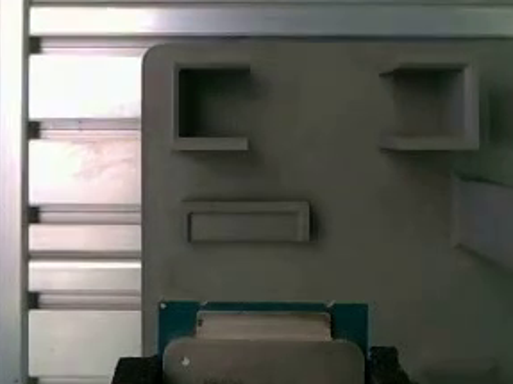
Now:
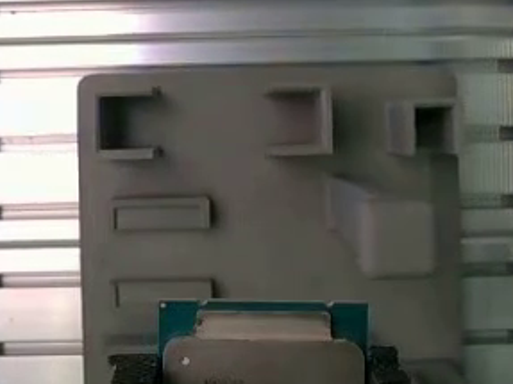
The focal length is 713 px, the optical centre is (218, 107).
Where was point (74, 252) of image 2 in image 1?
[132, 266]
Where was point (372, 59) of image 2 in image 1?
[509, 35]
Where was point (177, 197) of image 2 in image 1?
[267, 201]
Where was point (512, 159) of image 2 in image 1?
out of view
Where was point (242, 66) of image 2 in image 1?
[347, 40]
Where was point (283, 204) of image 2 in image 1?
[397, 212]
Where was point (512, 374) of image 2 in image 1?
out of view
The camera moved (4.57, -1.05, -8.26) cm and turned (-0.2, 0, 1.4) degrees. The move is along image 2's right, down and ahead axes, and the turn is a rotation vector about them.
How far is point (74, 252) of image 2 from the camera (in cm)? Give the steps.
In image 1: (132, 266)
Lens distortion: small
Corrected for the turn = (132, 266) rotated by (0.2, 0, -1.4) degrees = (136, 265)
Shift in x = 136 - 74 = 62 px
Pixels from centre = 136 - 218 = -82 px
Depth = (focal length * move right - pixels from centre * move ahead) / shift = (713 * 4.57 - (-82) * (-8.26)) / 62 = (3258.41 - 677.32) / 62 = 2581.09 / 62 = 41.6 cm
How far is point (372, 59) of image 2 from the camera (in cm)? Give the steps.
In image 1: (509, 35)
Lens distortion: small
Corrected for the turn = (509, 35) rotated by (0.2, 0, -1.4) degrees = (507, 25)
Shift in x = 507 - 372 = 135 px
Pixels from centre = 507 - 218 = 289 px
Depth = (focal length * move right - pixels from centre * move ahead) / shift = (713 * 4.57 - 289 * (-8.26)) / 135 = (3258.41 - (-2387.14)) / 135 = 5645.55 / 135 = 41.8 cm
